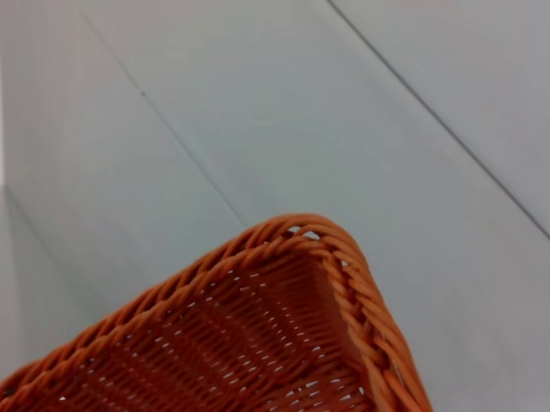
Tell me how far into the scene point column 148, row 106 sits, measured from the camera. Tell me briefly. Answer: Maybe 67.4 cm.
Find the distance between point column 523, row 99 and the camera. Tell me briefly. Answer: Roughly 48.4 cm from the viewpoint.
Give the depth of point column 207, row 166 relative to the camera. Tell me briefly. Answer: Estimated at 63.3 cm.
Which one is farther, camera-wise: point column 133, row 27 or point column 486, row 287? Tell me briefly. Answer: Point column 133, row 27 is more distant.
Camera distance of point column 285, row 113? Tell me briefly. Answer: I'd say 58.9 cm.
How far from the camera would you say point column 168, row 243 is? Tell me briefly. Answer: Roughly 65.6 cm from the viewpoint.
How far do you reckon point column 148, row 106 is from point column 486, row 287? Tell me briefly. Answer: ~45.6 cm
Could you tell me how far apart point column 523, row 99 and point column 207, row 166 really are? Tell me briefly. Answer: roughly 35.0 cm
